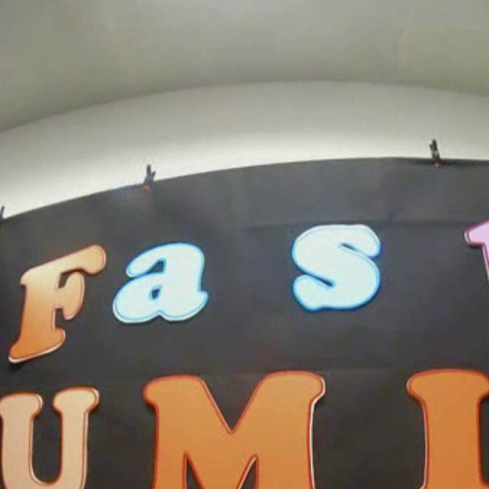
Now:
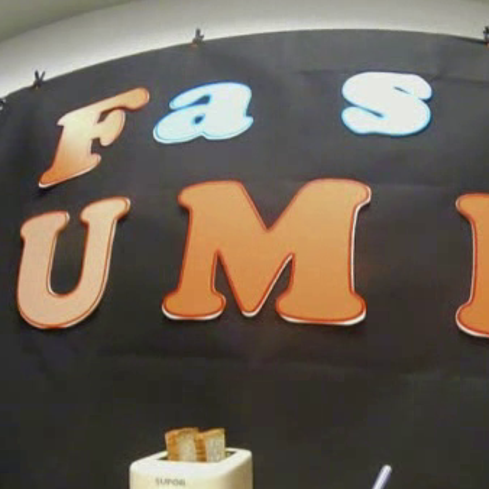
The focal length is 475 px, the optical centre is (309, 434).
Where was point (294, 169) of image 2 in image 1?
[251, 358]
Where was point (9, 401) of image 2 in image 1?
out of view
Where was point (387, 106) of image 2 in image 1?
[336, 271]
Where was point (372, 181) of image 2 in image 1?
[326, 369]
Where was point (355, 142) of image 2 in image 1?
[307, 321]
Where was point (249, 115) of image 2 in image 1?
[204, 289]
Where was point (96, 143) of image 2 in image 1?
[59, 315]
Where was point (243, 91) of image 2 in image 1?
[196, 257]
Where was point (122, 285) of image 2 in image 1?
[101, 480]
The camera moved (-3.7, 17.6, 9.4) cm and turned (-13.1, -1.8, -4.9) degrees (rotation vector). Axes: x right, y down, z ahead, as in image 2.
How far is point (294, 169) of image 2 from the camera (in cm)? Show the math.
Same point in image 1: (251, 358)
Lens distortion: too large to triangulate
Depth by eye ~ 72.1 cm
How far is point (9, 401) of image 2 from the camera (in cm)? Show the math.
Same point in image 1: out of view, so can't triangulate
Depth by eye ~ 84.4 cm
